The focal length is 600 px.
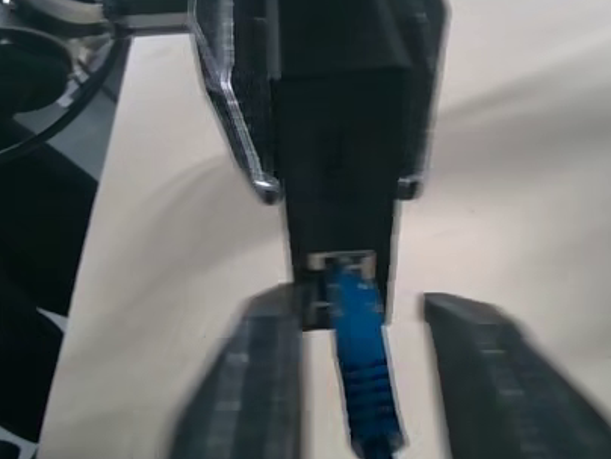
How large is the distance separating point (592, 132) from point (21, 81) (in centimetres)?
26.1

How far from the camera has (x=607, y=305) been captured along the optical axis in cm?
20.9

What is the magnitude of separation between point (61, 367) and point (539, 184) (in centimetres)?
25.2

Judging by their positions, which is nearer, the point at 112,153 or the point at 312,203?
the point at 312,203

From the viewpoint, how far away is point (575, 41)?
306 millimetres

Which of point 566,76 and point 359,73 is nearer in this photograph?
point 359,73

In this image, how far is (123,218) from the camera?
377 millimetres

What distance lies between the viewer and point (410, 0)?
0.104 metres

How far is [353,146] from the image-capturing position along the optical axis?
0.092m

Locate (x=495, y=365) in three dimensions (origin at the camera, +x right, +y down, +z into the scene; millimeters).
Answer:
(24, 17, 73)

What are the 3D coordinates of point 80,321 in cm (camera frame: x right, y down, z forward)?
(-12.3, 5.1, 32.8)

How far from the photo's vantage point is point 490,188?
265 mm

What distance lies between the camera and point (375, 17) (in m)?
0.092

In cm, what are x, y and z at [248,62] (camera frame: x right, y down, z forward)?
(-0.9, -2.7, 9.9)

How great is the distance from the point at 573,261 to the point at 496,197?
0.047 metres

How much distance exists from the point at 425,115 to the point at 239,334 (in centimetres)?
4.7

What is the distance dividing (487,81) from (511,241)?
10.9 centimetres

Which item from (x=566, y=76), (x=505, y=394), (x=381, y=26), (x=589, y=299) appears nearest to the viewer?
(x=505, y=394)

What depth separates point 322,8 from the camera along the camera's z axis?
9.4 centimetres

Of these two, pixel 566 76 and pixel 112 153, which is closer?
pixel 566 76

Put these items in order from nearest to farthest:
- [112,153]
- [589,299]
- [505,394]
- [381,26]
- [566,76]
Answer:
1. [505,394]
2. [381,26]
3. [589,299]
4. [566,76]
5. [112,153]

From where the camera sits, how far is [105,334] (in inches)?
12.30

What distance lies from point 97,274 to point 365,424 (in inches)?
11.42
